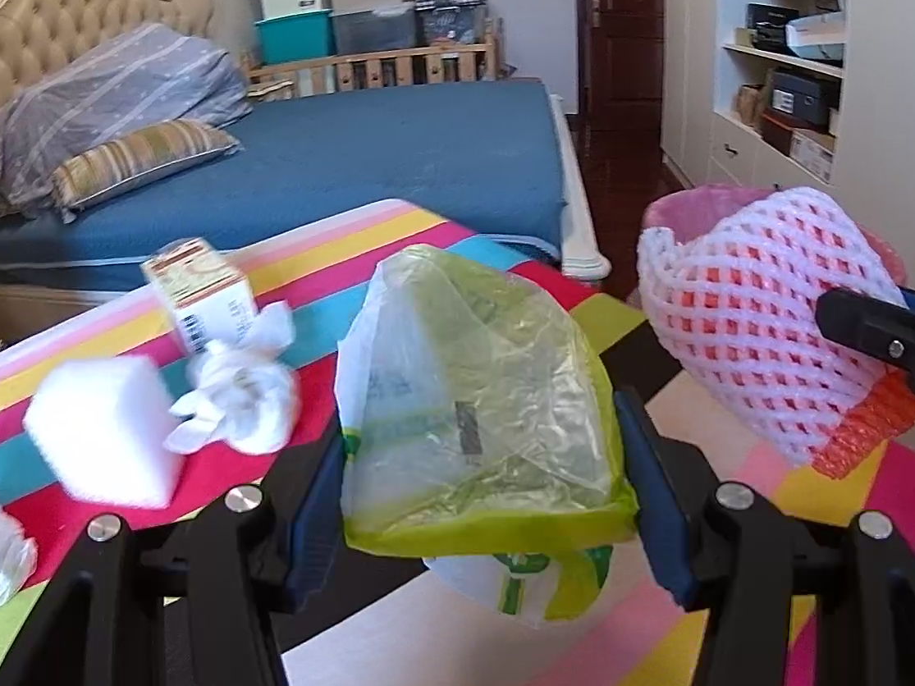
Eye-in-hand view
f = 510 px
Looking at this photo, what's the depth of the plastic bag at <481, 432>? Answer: 10.9 centimetres
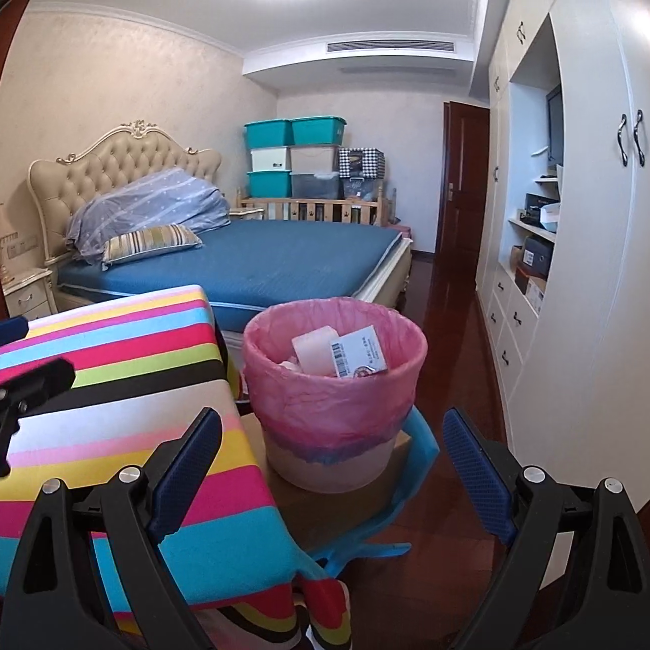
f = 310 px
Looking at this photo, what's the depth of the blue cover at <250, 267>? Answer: 117.3 centimetres
